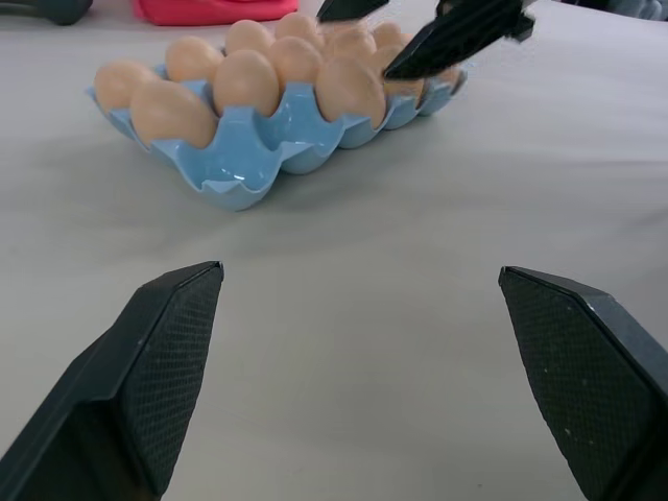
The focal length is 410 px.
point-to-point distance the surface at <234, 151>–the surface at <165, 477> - 169 mm.
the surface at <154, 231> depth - 206 mm.
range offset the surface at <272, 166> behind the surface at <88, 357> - 140 mm.
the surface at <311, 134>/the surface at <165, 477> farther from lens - The surface at <311, 134>.
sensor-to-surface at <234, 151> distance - 210 mm.
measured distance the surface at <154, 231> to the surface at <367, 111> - 134 mm.
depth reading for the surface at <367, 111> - 237 mm.
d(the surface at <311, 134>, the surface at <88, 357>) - 191 mm.
